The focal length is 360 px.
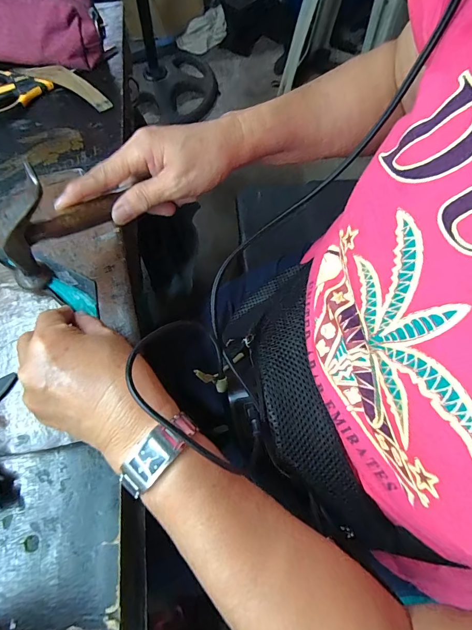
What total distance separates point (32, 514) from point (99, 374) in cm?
14.4

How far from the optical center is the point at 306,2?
3.554 ft

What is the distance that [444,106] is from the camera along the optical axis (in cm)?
18.6

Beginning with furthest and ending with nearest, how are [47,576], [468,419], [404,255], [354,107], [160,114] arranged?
[160,114]
[354,107]
[47,576]
[404,255]
[468,419]

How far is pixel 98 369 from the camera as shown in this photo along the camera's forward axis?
22.0cm

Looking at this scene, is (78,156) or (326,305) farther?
(78,156)

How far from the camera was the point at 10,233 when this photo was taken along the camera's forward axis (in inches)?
9.66

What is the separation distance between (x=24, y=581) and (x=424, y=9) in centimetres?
47.2

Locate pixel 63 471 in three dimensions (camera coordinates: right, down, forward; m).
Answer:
(-0.139, 0.125, 0.278)

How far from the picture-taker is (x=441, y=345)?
173mm

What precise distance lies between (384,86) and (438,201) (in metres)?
0.201

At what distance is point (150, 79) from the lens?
1.352 m

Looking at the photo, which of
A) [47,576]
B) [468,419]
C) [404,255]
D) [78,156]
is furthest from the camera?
[78,156]

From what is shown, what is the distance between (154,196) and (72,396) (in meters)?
0.167

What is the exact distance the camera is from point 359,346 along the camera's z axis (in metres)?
0.236

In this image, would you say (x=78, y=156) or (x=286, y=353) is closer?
(x=286, y=353)

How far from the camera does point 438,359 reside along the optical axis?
6.83 inches

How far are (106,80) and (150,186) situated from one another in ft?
0.867

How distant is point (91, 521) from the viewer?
0.266 m

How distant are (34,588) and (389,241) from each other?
0.329 m

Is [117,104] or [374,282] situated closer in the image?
[374,282]

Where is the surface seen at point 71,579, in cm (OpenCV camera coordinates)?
(-11.9, 18.9, 25.1)

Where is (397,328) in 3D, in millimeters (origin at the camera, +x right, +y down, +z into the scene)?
(81, 7, 192)
